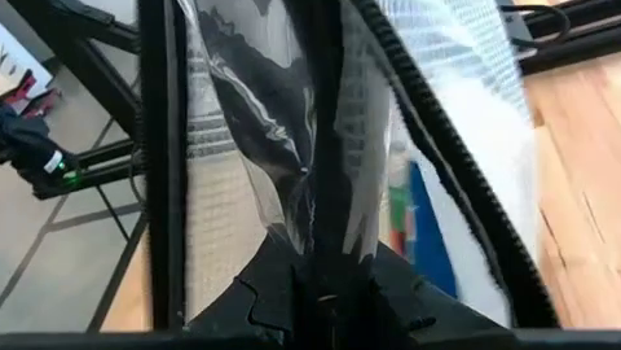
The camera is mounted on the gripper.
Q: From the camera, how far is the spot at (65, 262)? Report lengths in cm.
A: ~211.0 centimetres
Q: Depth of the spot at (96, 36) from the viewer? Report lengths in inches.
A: ~17.3 inches
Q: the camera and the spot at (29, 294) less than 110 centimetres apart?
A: no
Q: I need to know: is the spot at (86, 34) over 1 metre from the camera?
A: no
